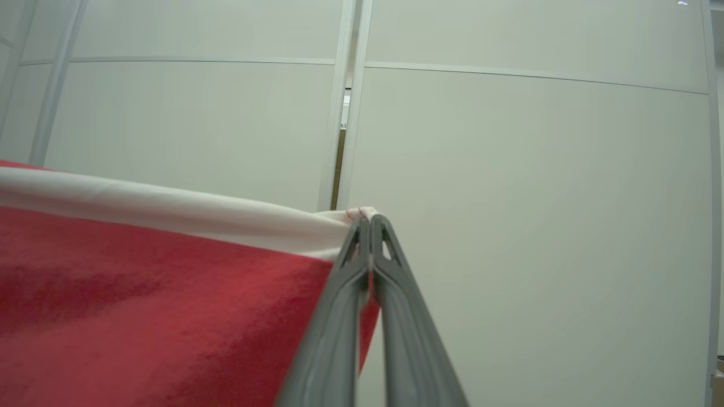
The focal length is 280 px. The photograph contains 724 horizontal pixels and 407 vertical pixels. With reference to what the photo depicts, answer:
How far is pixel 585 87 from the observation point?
0.741m

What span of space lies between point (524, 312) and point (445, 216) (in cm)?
30.4

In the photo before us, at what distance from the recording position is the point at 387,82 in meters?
0.787

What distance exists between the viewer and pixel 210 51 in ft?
2.716

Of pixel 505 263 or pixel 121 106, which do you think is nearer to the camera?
pixel 505 263

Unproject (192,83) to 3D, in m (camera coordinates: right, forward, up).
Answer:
(-0.513, 0.824, 0.351)

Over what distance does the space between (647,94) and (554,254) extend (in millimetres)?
511

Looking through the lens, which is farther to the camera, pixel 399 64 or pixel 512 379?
pixel 399 64

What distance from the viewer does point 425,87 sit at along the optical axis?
0.777 m

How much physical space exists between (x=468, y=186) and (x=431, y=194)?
97mm

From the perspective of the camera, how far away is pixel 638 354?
64.9cm

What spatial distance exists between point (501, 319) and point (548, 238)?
237 millimetres

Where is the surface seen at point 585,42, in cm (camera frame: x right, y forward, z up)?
(62.0, 75.5, 44.3)

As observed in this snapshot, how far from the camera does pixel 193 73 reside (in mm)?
826

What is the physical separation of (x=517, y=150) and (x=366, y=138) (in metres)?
0.403

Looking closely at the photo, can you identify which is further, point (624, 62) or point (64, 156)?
point (64, 156)

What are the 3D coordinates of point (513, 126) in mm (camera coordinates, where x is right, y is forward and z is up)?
(405, 747, 200)

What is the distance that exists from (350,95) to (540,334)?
0.791 m

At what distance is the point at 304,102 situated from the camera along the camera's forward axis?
776mm

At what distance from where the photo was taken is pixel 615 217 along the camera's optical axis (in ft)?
2.284

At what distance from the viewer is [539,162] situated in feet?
2.397
